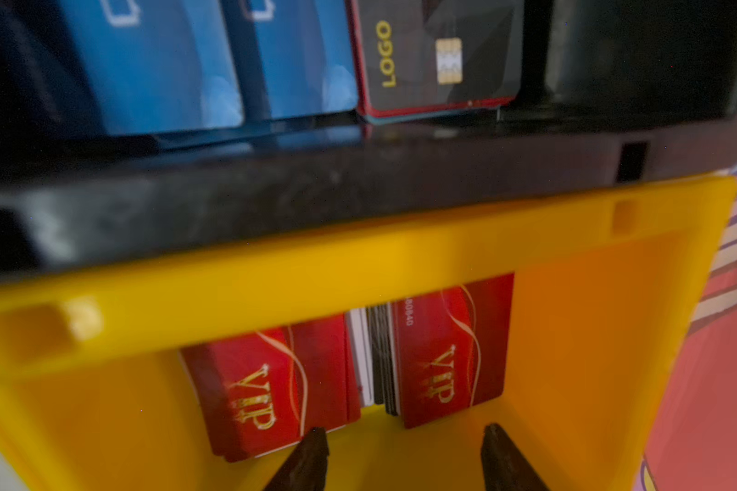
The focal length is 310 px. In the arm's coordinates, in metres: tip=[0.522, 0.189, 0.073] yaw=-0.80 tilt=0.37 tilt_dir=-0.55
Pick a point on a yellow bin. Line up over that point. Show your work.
Yellow bin: pixel (94, 420)
Spot straight below the gripper: (367, 351)
Error right in the picture ≈ -0.078 m
Error up in the picture ≈ 0.017 m (as if seen from straight overhead; perspective puts the point's pixel below the landing spot)
Picture right, in the arm's axes = (cos(yaw), sin(yaw)) = (cos(-0.80), sin(-0.80)) = (0.697, -0.717)
Picture up, in the arm's axes = (-sin(yaw), cos(yaw)) = (0.717, 0.697)
Move = error right × picture right + error up × picture up = -0.078 × (0.697, -0.717) + 0.017 × (0.717, 0.697) = (-0.042, 0.068) m
New position = tip + move = (0.522, 0.189) + (-0.042, 0.068) = (0.480, 0.257) m
Distance to move = √((-0.042)² + 0.068²) = 0.080 m
Lined up to begin with (within 0.02 m)? 0.080 ≥ 0.02, so no
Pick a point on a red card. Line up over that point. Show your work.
Red card: pixel (452, 324)
Spot straight below the gripper: (367, 351)
Error right in the picture ≈ 0.034 m
Error up in the picture ≈ 0.013 m
Picture right, in the arm's axes = (cos(yaw), sin(yaw)) = (cos(-0.80), sin(-0.80)) = (0.697, -0.717)
Picture up, in the arm's axes = (-sin(yaw), cos(yaw)) = (0.717, 0.697)
Move = error right × picture right + error up × picture up = 0.034 × (0.697, -0.717) + 0.013 × (0.717, 0.697) = (0.033, -0.015) m
New position = tip + move = (0.522, 0.189) + (0.033, -0.015) = (0.555, 0.174) m
Distance to move = √(0.033² + (-0.015)²) = 0.036 m
Lined up to begin with (within 0.02 m)? 0.036 ≥ 0.02, so no
